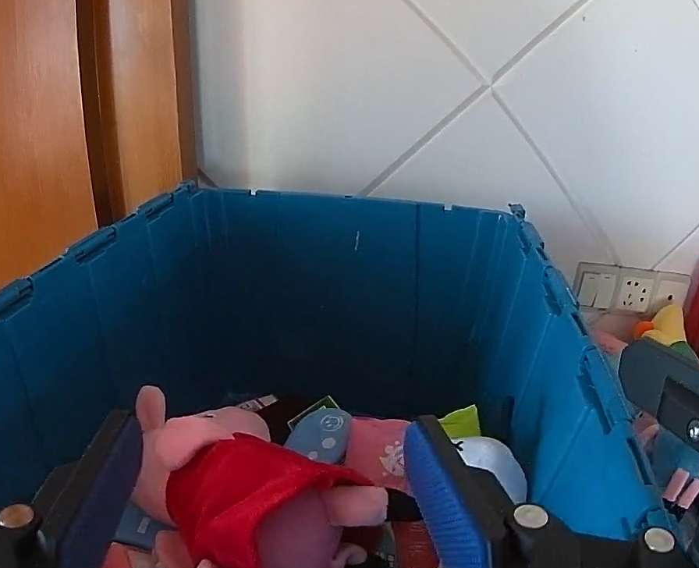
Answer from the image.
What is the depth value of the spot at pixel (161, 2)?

about 50.4 centimeters

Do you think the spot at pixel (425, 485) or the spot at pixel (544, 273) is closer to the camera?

the spot at pixel (425, 485)

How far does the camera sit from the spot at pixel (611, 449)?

about 18.8 centimeters

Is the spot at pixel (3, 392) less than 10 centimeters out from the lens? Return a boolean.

false

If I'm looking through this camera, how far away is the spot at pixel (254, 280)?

about 59.1 centimeters

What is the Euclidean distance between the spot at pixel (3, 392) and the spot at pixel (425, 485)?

about 29.7 centimeters

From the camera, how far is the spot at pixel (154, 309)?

about 45.8 centimeters

